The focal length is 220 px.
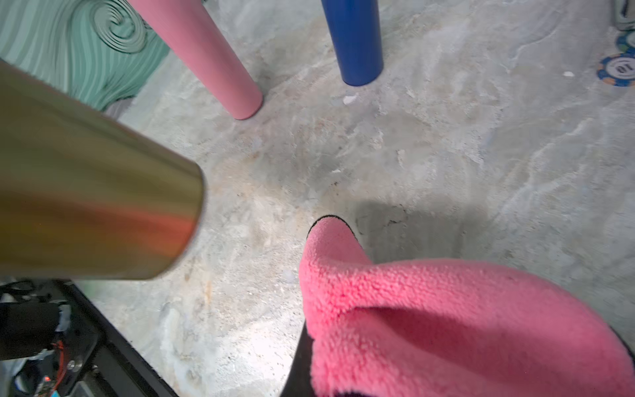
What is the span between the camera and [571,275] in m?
0.184

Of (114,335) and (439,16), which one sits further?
(439,16)

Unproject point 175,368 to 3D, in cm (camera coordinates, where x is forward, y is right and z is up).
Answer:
(26.0, -17.3, -18.7)

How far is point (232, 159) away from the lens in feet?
1.190

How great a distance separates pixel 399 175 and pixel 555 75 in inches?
7.94

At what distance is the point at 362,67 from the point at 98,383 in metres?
0.511

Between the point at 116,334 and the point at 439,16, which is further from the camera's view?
the point at 439,16

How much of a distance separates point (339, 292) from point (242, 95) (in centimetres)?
36.2

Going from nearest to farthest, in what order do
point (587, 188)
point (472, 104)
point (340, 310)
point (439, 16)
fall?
point (340, 310) → point (587, 188) → point (472, 104) → point (439, 16)

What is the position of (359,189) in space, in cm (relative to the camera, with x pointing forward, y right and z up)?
(27.2, 4.5, 0.8)

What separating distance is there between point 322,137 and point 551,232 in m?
0.261

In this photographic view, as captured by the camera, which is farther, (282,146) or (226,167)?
(226,167)

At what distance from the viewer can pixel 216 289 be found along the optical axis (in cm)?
28.2

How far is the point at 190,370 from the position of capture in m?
0.253

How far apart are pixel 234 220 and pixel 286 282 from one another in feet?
0.384

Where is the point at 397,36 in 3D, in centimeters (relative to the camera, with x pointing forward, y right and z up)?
(35.2, 11.7, 23.6)

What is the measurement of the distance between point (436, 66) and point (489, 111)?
9.6 centimetres

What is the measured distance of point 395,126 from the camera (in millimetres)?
290

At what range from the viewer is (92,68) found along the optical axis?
0.524 meters

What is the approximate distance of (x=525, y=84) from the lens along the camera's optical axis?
0.258m

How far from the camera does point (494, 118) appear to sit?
0.254 meters

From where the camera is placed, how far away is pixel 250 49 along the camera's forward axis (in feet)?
1.559

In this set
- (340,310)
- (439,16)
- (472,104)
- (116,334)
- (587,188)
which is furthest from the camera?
(439,16)
